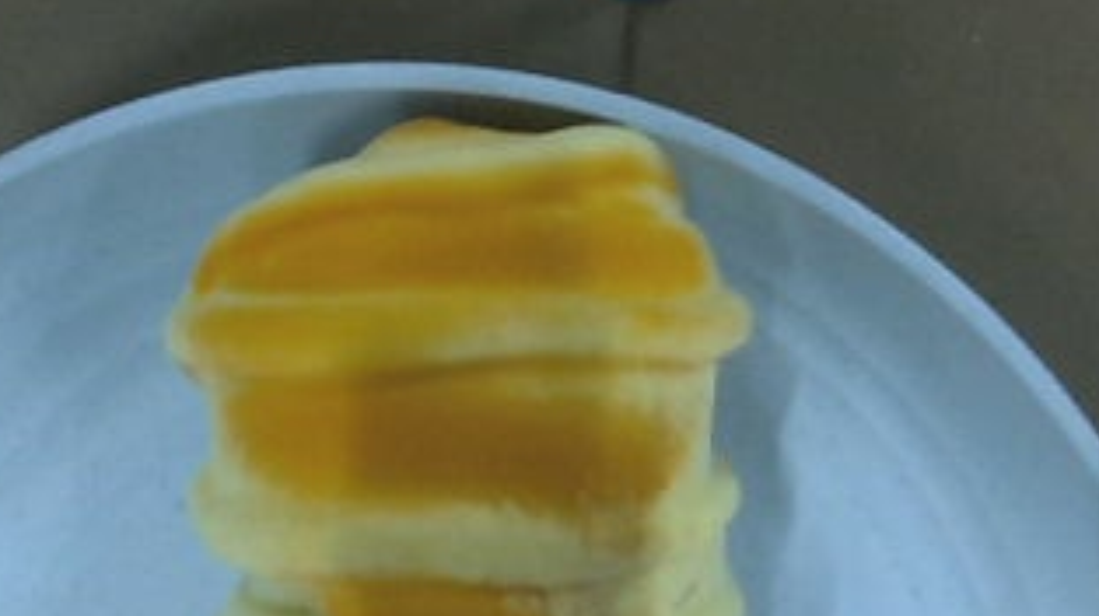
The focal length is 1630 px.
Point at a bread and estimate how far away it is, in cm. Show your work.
Position in the image: (456, 446)
Edge pixels: (229, 608), (740, 594)
Apparent size = √((740 - 229)² + (608 - 594)²) = 511 px
Real size ≈ 5.9 cm
Distance from the camera = focal length × real size / apparent size = 1630 × 5.9 / 511 = 18.8 cm
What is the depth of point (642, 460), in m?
0.177
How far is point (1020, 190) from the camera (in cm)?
21.4
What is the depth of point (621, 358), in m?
0.178
